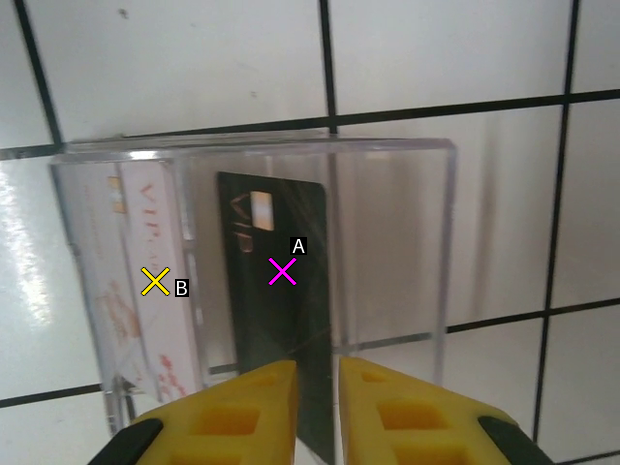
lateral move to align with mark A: Left: 1.0cm
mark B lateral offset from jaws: Left: 4.9cm
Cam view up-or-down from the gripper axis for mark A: Up
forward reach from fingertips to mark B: 2.9cm
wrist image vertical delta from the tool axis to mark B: Up: 0.9cm
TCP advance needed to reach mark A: 2.5cm
